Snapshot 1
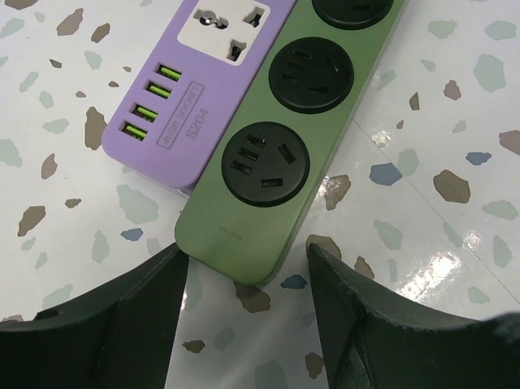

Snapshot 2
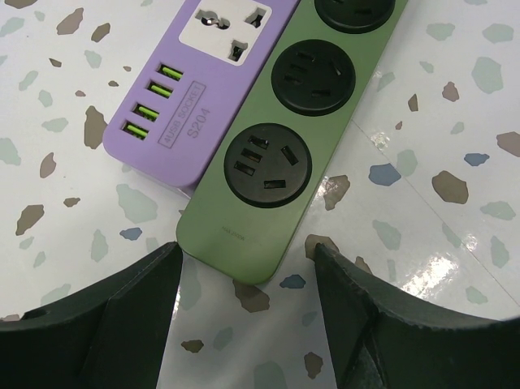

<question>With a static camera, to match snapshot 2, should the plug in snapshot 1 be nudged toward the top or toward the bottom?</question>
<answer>toward the bottom</answer>
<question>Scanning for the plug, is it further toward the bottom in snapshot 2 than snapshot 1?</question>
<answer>yes</answer>
